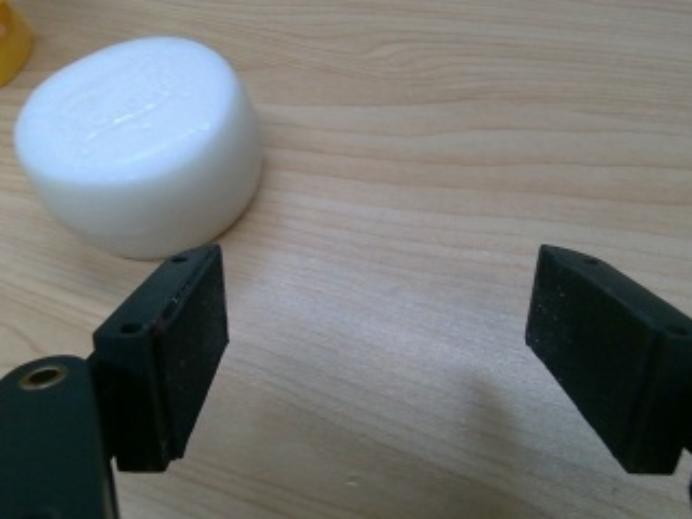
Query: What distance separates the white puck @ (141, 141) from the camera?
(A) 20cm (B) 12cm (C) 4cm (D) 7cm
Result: (B)
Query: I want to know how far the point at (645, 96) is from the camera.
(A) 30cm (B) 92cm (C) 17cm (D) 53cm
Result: (C)
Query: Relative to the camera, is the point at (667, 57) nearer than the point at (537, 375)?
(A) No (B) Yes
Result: (A)
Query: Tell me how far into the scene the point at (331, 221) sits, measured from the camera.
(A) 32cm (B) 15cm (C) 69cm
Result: (B)
